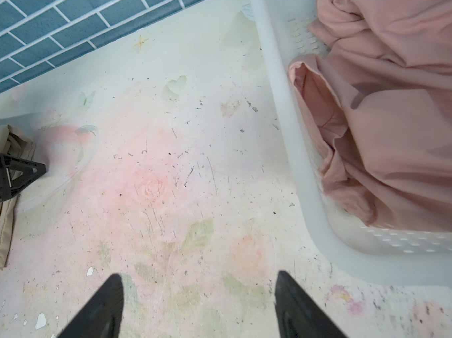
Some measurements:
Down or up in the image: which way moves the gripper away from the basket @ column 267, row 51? down
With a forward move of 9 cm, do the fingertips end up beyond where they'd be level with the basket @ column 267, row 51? no
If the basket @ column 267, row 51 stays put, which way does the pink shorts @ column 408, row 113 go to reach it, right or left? left
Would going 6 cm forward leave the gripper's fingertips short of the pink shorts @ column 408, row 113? yes
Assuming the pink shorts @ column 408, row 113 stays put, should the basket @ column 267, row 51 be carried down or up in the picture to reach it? down
